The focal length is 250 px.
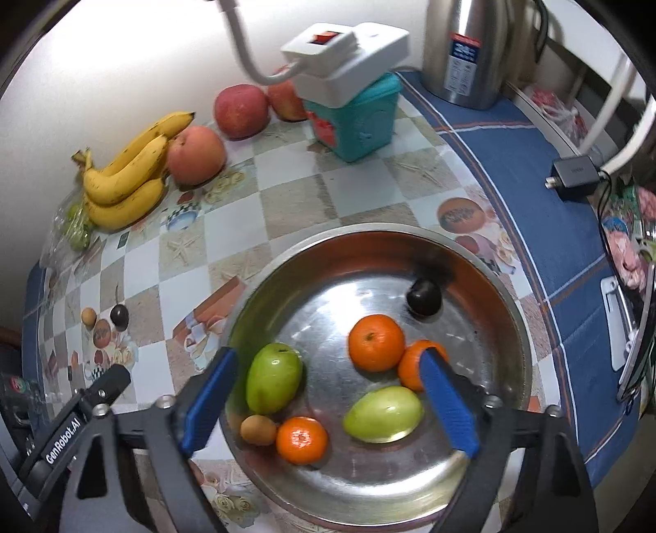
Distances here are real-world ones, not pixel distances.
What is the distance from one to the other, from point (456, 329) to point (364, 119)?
19.7 centimetres

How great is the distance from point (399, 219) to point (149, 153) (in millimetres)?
297

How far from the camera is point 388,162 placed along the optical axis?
0.237 metres

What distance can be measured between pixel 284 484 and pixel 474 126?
0.438 m

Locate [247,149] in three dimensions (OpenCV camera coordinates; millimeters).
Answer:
(-99, -165, 272)

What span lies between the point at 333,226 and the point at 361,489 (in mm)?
228

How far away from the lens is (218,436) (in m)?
0.179

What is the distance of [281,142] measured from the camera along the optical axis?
0.267 metres

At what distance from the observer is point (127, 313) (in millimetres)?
222

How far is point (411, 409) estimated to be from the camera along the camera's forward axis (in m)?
0.138

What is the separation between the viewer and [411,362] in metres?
0.156

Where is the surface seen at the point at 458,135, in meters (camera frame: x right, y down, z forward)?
(0.163, -0.181, 0.241)

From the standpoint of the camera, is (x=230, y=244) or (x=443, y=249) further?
(x=230, y=244)

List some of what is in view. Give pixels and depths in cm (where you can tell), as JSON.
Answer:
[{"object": "teal box", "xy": [355, 119], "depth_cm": 18.5}, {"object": "small brown fruit", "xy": [257, 429], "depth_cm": 14.9}, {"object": "black charger", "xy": [574, 174]}, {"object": "white power strip", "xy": [349, 58]}, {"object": "steel bowl", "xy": [509, 312], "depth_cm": 14.9}, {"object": "dark plum", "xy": [423, 296], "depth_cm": 17.2}]

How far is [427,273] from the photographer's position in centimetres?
18.9

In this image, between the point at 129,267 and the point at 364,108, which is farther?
the point at 129,267

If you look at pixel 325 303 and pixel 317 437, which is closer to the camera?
pixel 317 437

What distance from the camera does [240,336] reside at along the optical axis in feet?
0.581
